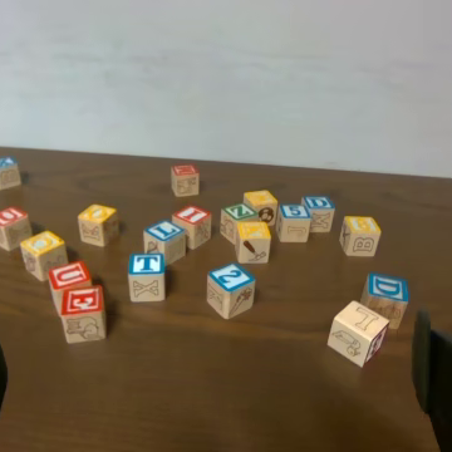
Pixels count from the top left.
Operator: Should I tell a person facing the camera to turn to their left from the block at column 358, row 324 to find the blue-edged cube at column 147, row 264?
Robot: No
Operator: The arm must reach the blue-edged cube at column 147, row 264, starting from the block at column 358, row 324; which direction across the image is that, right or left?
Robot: Left
